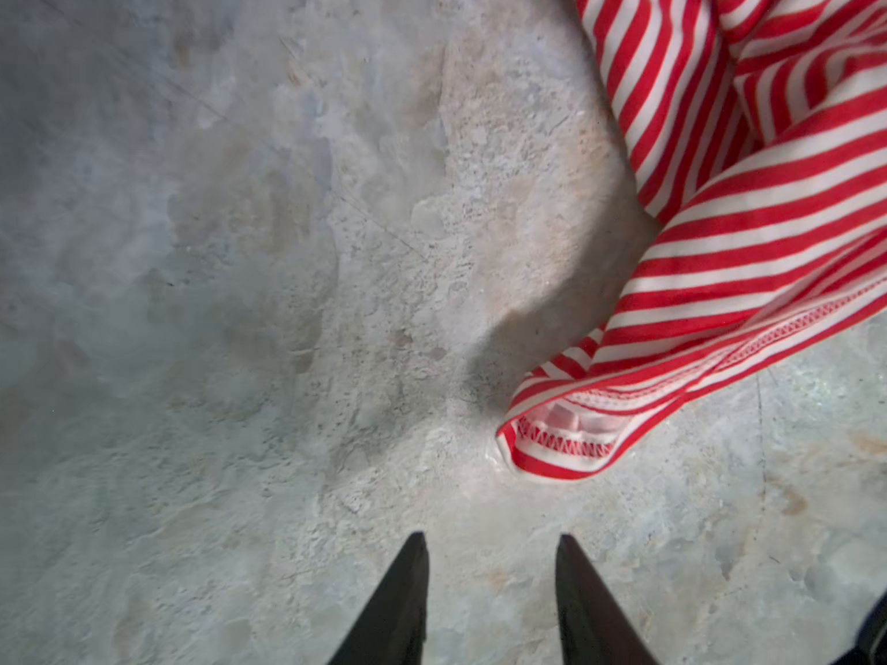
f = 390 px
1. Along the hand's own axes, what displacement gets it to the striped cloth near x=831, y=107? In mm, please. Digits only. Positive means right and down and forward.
[86, -90, 47]
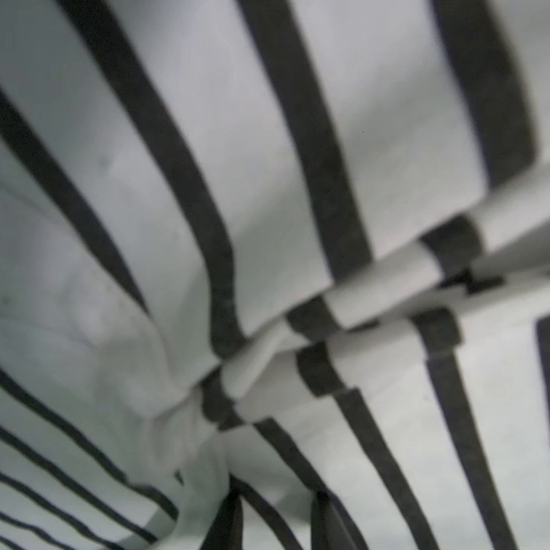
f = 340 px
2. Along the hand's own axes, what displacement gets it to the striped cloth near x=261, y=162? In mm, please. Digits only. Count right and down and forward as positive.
[-1, -83, -4]
